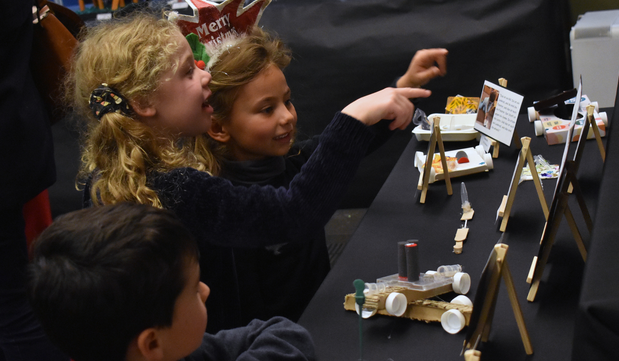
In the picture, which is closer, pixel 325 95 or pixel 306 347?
pixel 306 347

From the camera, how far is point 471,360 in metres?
0.77

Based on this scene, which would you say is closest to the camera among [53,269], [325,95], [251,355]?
[53,269]

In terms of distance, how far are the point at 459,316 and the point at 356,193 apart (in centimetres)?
260

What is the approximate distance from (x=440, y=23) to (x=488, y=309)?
8.30 ft

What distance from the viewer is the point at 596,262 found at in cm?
83

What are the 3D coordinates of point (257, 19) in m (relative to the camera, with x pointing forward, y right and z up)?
(1.69, -0.14, 0.43)

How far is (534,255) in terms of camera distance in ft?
4.35

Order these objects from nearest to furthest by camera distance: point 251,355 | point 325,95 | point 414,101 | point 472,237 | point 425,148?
point 251,355 → point 472,237 → point 414,101 → point 425,148 → point 325,95

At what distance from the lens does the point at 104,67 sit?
50.1 inches

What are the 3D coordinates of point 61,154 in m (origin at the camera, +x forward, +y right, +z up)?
(3.83, -1.52, 0.16)

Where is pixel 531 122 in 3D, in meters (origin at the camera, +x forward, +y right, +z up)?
(2.15, 0.76, 0.20)

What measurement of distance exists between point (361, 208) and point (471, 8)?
4.17 ft

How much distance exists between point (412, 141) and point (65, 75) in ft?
3.78

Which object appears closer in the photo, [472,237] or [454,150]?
[472,237]

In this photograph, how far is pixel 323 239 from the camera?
5.66 ft

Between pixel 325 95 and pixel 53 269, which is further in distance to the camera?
pixel 325 95

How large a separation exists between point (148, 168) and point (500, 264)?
0.68 m

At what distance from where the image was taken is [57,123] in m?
3.78

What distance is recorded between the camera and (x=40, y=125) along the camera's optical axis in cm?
165

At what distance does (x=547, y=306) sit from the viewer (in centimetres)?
114

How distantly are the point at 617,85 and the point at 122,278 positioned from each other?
5.16 ft

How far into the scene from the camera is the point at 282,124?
5.01 feet
